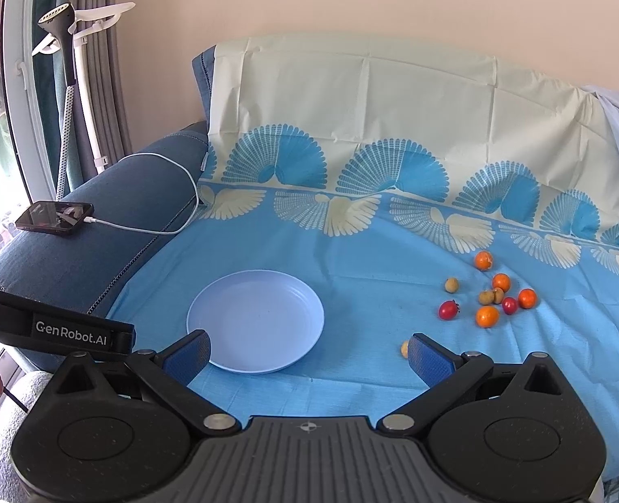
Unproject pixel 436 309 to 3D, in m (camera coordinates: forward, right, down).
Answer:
(0.448, 0.202, 0.091)

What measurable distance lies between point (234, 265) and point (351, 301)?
215 mm

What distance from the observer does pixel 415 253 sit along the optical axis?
560 millimetres

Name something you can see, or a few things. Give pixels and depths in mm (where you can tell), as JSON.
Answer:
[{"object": "black phone", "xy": [55, 218], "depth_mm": 349}, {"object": "garment steamer stand", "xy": [69, 71]}, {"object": "pale blue plate", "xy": [256, 320], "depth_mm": 425}]

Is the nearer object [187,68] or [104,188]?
[104,188]

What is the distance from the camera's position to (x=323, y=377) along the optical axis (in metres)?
0.354

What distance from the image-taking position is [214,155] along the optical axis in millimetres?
703

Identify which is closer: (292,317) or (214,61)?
(292,317)

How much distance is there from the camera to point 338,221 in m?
0.637

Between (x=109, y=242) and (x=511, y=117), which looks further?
(x=511, y=117)

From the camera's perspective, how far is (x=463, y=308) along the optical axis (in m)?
0.447

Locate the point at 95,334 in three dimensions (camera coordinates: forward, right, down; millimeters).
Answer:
(116, -104, 39)

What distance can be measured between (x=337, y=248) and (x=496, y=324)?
1.054 ft

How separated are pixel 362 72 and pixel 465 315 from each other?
55.3cm

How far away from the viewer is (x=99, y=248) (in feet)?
1.294

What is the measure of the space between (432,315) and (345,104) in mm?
493

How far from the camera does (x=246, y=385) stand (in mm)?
341

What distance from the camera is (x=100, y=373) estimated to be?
0.068 metres
